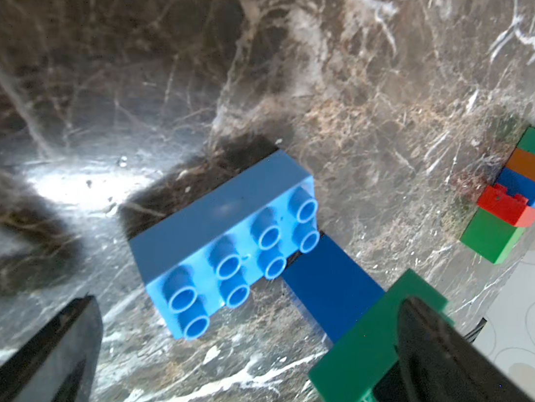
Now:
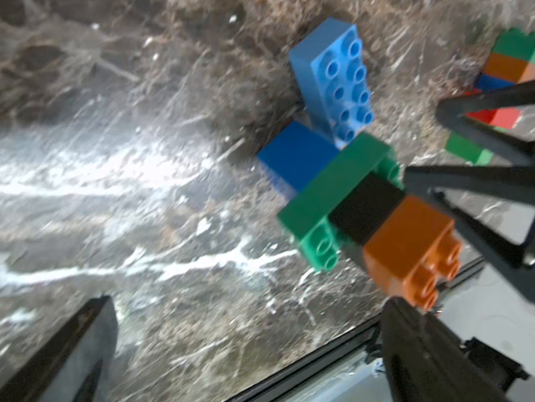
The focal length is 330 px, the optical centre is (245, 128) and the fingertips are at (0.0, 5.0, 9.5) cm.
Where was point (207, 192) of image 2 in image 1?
[222, 319]
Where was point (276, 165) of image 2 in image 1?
[306, 295]
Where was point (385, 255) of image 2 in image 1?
out of view
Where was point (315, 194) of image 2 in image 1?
[356, 348]
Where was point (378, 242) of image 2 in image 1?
out of view
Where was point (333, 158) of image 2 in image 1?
[376, 301]
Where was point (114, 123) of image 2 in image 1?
[128, 265]
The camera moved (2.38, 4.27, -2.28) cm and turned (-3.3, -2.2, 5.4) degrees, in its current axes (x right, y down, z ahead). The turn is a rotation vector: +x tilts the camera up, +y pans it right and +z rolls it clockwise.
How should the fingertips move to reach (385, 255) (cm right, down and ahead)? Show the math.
Match in image 1: out of view, so can't triangulate
Depth by eye ≈ 13.0 cm
Right of the camera ≈ 5.5 cm
Down from the camera ≈ 4.7 cm
Offset = (right, down, depth) − fingertips = (5.5, 4.7, 13.0) − (0.0, 5.0, 9.5) = (5.5, -0.3, 3.5) cm
Between the fingers? no
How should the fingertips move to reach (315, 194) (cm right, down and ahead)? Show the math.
Match in image 1: (356, 348)
Lens distortion: small
Corrected for the turn = (356, 348) rotated by (3.3, 2.2, -5.4) degrees = (385, 313)
Disparity in y = 313 − 194 = 119 px
Pixels from centre = 313 − 128 = 185 px
Depth = (focal length × move down − pixels from centre × move ahead) / disparity = (330 × 4.27 − 185 × (-2.28)) / 119 = (1409.1 − (-421.8)) / 119 = 1830.9 / 119 = 15.4 cm
Right of the camera ≈ 3.3 cm
Down from the camera ≈ 2.9 cm
Offset = (right, down, depth) − fingertips = (3.3, 2.9, 15.4) − (0.0, 5.0, 9.5) = (3.3, -2.1, 5.9) cm
Between the fingers? no
